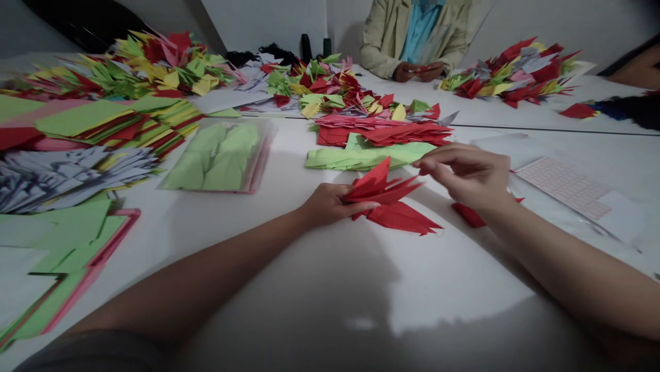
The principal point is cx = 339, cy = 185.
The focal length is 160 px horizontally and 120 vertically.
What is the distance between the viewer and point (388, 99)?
0.46 metres

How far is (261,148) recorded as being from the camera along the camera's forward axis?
330 millimetres

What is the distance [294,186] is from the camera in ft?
1.01

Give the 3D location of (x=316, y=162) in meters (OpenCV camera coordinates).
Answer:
(-0.048, -0.063, 0.335)

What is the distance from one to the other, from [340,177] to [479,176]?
217 millimetres

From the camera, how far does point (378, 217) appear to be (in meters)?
0.26

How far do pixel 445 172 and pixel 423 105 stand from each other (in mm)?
380

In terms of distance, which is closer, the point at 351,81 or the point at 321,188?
the point at 321,188

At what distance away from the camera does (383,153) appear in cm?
32.8

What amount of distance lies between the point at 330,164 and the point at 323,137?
0.336 ft

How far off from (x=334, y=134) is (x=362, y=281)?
0.36m

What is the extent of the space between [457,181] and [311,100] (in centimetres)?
43.1

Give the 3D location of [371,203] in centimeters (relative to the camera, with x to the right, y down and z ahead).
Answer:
(4.5, 3.6, 24.1)

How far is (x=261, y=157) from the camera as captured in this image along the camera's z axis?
32.7 cm

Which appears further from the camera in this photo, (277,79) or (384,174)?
(277,79)

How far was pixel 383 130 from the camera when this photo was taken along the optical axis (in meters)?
0.33

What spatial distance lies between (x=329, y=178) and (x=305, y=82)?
0.42 m

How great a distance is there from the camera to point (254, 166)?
30.8 cm

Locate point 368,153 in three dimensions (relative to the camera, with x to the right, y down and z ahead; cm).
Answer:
(5.6, -8.5, 32.9)

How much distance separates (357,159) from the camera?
32.4cm
